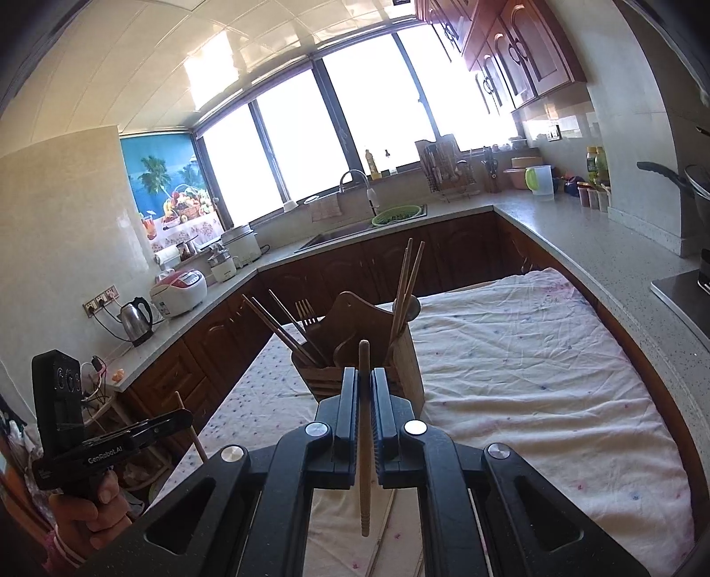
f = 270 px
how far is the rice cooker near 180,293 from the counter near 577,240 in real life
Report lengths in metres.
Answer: 1.606 m
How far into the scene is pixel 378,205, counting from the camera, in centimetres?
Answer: 168.4 cm
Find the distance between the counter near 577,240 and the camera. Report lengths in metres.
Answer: 0.532 m
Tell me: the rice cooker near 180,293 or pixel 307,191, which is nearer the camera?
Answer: the rice cooker near 180,293
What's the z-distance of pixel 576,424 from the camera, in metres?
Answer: 0.231 m
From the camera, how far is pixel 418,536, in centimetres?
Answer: 20.0 cm
